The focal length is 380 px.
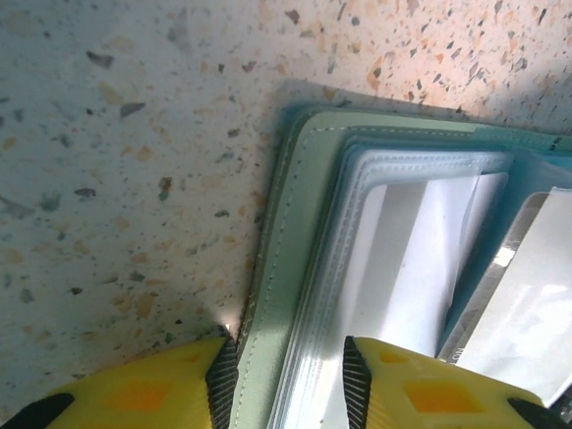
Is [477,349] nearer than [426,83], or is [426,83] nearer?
[426,83]

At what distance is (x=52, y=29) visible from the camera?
0.05m

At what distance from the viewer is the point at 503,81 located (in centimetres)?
10.3

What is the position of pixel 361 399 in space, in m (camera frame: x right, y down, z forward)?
(0.015, 0.036, 0.075)

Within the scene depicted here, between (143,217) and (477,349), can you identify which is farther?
(477,349)

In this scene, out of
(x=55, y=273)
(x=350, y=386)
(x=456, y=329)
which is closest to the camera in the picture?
(x=55, y=273)

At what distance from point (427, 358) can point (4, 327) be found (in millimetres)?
76

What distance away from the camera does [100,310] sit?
0.07 meters

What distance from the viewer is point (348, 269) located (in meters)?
0.09

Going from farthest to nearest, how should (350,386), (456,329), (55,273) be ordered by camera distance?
(456,329), (350,386), (55,273)

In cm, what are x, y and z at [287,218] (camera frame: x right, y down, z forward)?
(0.0, 0.1, 7.9)

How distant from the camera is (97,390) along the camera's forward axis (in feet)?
0.21

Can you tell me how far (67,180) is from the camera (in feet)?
0.18

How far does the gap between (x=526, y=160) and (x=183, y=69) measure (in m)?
0.10

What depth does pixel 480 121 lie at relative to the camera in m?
0.10

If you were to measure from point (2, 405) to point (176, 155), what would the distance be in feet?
0.18

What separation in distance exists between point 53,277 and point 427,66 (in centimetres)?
8.5

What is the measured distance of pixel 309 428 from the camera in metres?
0.11

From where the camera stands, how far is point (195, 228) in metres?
0.07

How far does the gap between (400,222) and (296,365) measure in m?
0.04

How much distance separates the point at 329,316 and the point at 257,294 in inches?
0.75

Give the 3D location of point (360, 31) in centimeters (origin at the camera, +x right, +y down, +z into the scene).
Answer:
(1.4, -3.4, 7.1)

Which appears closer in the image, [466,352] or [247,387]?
[247,387]
